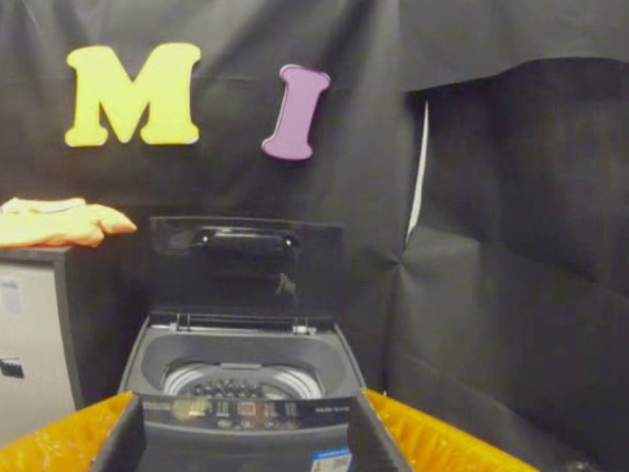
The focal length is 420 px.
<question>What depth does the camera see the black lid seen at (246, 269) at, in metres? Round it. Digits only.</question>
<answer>0.80</answer>
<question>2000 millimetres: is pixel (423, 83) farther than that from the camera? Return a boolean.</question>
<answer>false</answer>
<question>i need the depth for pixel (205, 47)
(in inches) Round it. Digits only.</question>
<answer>39</answer>
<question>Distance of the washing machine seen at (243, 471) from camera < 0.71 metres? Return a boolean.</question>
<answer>true</answer>
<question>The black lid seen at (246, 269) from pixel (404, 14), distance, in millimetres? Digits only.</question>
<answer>896</answer>
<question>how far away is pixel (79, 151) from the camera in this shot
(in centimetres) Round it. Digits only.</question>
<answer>99</answer>
